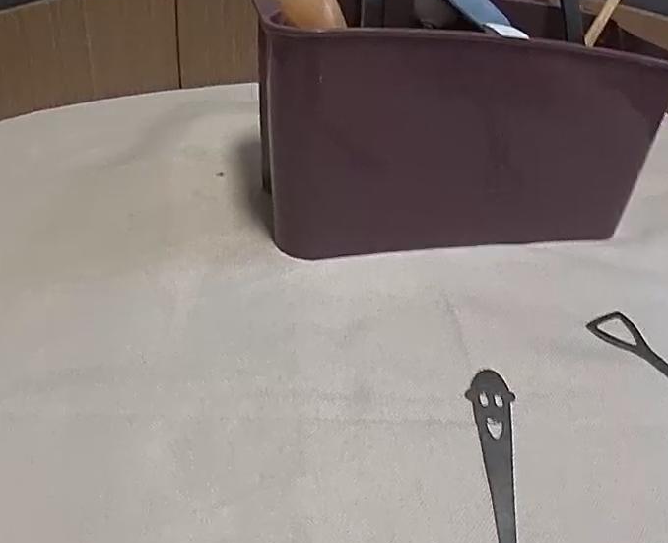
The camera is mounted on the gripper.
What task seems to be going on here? It looks like utensils are being sorted into or out of a container, though a single photo can't confirm which.
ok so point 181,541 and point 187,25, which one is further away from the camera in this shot Point 187,25
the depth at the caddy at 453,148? About 24.1 centimeters
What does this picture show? A dark purple container holding several utensils or tools stands on a pale cloth-like surface, with a smiley-faced metal handle and another dark loop-ended handle lying in front of it.
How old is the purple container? The photo can't show how old the container is.
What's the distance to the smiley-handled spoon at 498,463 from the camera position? About 18.5 centimeters
